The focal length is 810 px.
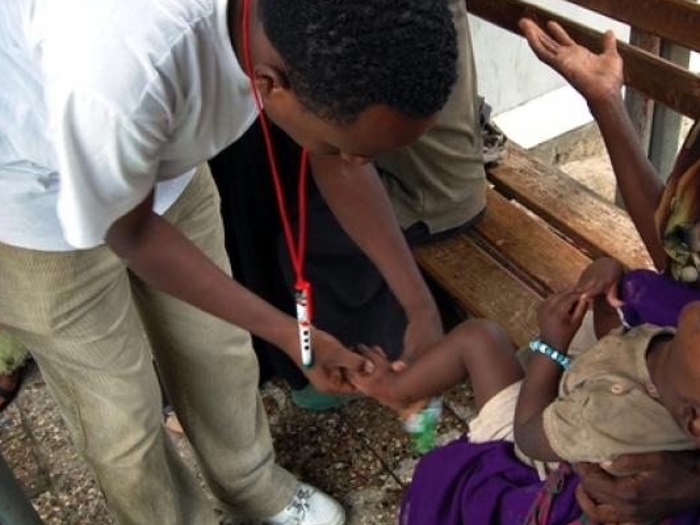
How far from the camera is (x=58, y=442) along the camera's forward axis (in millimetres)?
2601

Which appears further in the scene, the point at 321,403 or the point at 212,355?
the point at 321,403

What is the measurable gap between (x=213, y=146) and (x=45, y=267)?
1.26ft

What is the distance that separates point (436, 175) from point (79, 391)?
116 cm

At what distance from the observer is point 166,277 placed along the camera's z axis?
57.0 inches

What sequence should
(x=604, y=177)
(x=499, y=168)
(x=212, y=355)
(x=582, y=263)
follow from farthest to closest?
(x=604, y=177), (x=499, y=168), (x=582, y=263), (x=212, y=355)

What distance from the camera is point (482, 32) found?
3.81m

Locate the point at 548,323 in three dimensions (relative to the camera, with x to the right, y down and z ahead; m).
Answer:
(0.37, 0.11, 1.52)

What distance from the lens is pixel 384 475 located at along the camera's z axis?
93.8 inches

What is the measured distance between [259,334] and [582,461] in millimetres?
620

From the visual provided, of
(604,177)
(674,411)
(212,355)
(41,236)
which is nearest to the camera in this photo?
(674,411)

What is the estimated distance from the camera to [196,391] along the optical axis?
199cm

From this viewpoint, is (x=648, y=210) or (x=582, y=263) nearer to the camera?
(x=648, y=210)

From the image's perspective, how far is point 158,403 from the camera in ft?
5.82

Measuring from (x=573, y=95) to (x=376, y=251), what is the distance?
3054 millimetres

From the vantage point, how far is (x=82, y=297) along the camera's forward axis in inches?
61.5

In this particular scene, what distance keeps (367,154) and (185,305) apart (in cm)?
82

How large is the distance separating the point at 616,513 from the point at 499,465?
1.03ft

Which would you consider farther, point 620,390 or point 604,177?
point 604,177

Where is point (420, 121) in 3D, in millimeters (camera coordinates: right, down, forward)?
(95, -189, 1075)

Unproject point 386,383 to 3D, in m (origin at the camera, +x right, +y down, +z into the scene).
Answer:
(0.07, 0.24, 1.59)

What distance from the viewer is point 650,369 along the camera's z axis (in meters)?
1.28

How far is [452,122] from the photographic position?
2.27 metres
